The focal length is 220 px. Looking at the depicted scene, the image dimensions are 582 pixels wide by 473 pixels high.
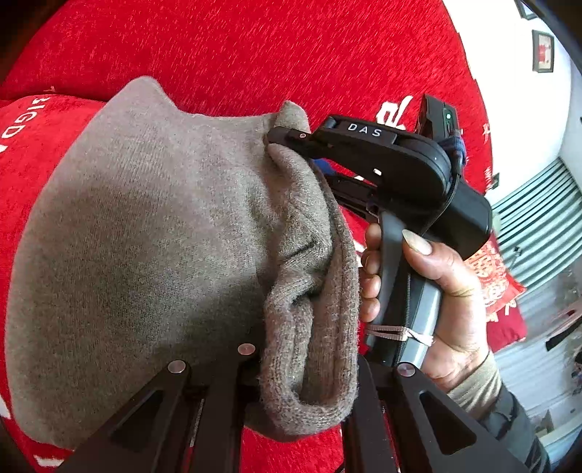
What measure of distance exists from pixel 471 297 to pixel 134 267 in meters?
0.183

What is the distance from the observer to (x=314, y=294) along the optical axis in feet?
0.331

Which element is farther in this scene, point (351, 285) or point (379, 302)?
point (379, 302)

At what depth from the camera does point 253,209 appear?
144mm

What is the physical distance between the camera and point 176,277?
10.1 centimetres

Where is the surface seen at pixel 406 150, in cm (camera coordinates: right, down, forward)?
(5.7, -4.9, 9.5)

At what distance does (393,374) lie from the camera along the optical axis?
70 millimetres

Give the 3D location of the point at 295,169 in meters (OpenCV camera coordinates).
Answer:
(0.002, -0.052, 0.142)

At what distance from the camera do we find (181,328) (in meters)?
0.097

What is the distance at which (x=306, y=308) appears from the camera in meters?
0.094

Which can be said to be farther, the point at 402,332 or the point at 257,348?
the point at 402,332

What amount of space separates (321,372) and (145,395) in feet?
0.214

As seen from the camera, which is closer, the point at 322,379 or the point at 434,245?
the point at 322,379

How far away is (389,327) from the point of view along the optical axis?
116mm

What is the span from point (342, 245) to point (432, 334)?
0.278ft

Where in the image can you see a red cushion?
[498,288]

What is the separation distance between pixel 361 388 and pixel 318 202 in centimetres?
9.7

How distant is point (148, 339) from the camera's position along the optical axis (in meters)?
0.086

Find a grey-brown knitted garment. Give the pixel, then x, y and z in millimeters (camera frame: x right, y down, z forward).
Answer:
(153, 247), at (-70, -1, 97)
